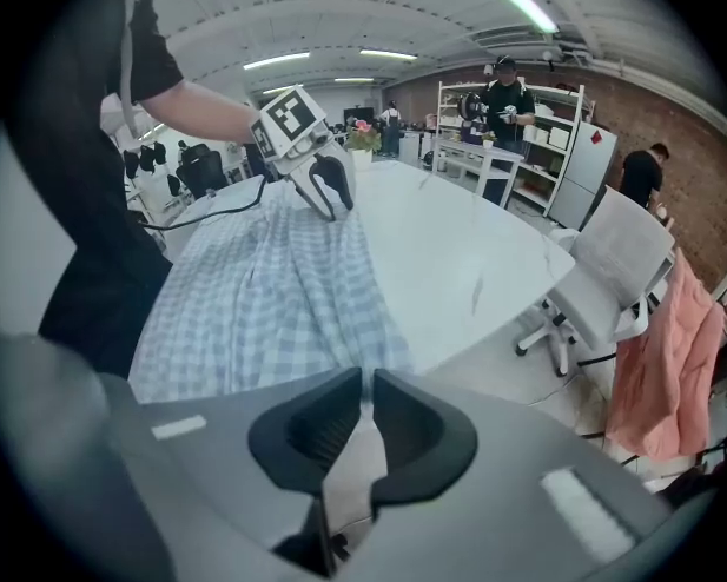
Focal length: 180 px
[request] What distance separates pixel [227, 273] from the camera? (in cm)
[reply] 21.4 centimeters.
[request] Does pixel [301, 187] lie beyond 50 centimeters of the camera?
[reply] Nope.
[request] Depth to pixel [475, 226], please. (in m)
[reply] 0.253 meters.
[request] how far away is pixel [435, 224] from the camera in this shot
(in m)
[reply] 0.262 meters.
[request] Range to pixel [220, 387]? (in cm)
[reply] 13.2 centimeters.
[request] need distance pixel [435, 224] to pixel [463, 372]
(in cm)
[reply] 81.7 centimeters.
